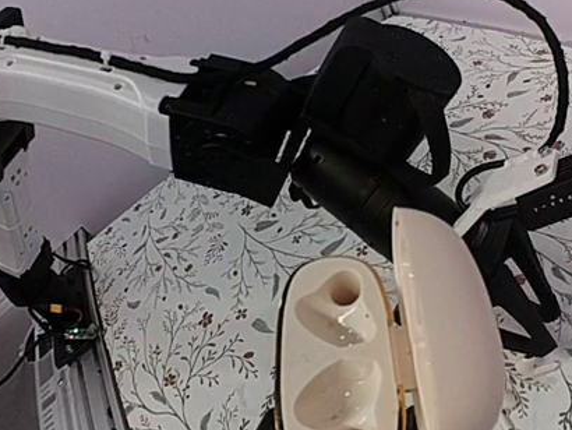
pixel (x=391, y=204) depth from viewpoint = 27.3 centimetres.
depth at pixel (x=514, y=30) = 61.7 centimetres.
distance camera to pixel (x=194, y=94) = 27.9 centimetres.
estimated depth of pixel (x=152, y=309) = 56.1 centimetres.
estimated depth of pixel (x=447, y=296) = 7.7 centimetres.
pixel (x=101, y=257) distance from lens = 71.2 centimetres.
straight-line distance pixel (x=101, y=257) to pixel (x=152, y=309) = 20.4 centimetres.
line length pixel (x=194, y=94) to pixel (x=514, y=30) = 55.9 centimetres.
